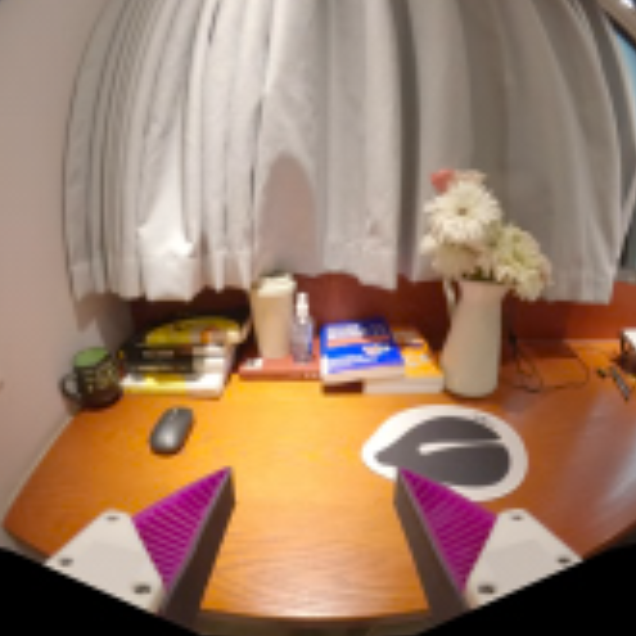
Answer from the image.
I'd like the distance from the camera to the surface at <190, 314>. The camera is 0.713 meters from the surface at <190, 314>.
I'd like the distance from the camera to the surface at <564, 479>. The camera is 0.317 meters from the surface at <564, 479>.
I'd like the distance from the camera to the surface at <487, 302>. The camera is 0.473 meters from the surface at <487, 302>.
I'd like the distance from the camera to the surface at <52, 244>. The camera is 0.462 meters from the surface at <52, 244>.
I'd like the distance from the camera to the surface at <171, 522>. The camera is 0.094 meters from the surface at <171, 522>.
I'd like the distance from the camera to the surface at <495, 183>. The camera is 0.553 meters from the surface at <495, 183>.
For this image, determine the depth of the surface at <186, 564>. I'd say 0.073 meters.
